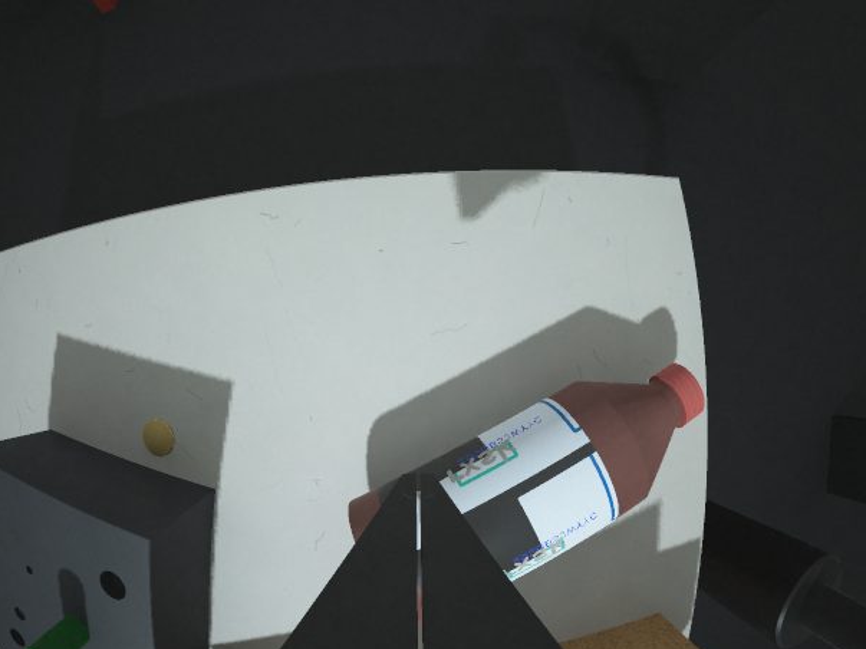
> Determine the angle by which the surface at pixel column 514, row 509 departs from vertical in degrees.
~73°
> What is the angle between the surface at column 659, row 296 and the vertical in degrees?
~90°
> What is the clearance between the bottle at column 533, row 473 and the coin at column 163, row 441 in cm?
~10.5 cm
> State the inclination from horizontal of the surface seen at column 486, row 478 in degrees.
~45°
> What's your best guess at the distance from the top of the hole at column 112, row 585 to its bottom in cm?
~0.9 cm
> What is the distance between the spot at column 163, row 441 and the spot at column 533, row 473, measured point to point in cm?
~19.1 cm
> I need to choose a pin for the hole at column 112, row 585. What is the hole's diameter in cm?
~1.4 cm
